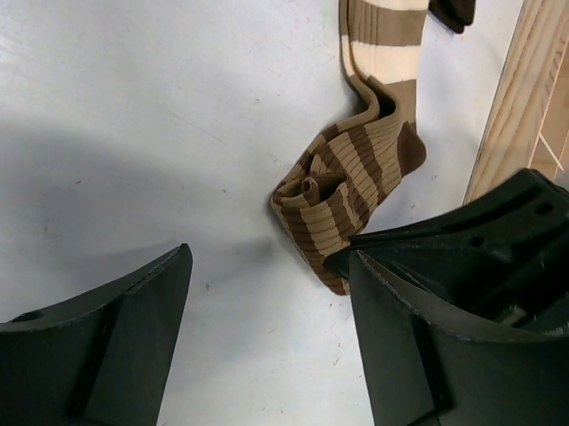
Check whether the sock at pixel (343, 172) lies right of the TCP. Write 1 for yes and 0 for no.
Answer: 1
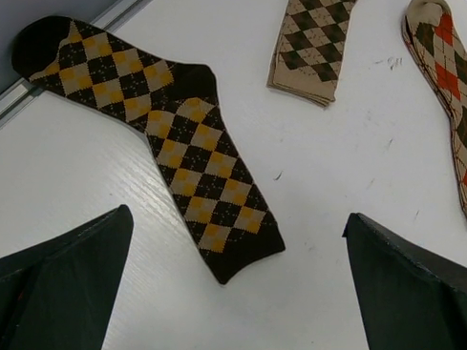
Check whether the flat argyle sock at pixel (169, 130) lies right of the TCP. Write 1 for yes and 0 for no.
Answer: 0
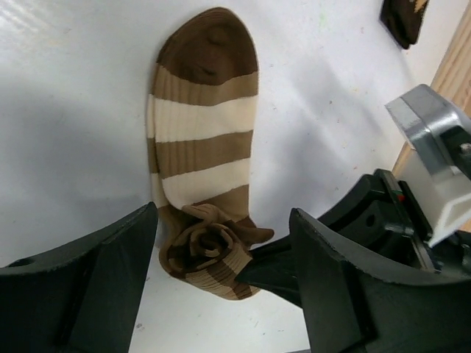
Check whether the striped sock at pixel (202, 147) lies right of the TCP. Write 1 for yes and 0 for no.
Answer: 0
